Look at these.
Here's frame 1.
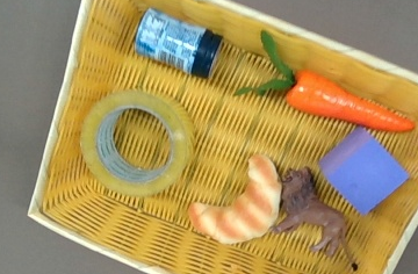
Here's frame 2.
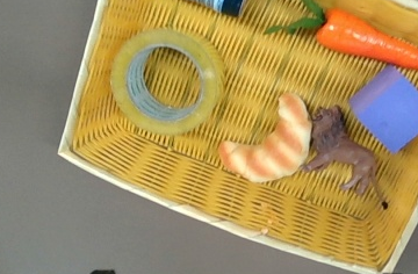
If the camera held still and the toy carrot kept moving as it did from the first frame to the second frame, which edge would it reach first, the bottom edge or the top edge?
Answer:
The top edge.
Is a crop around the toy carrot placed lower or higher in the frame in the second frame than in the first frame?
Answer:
Higher.
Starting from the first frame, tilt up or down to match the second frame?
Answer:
Down.
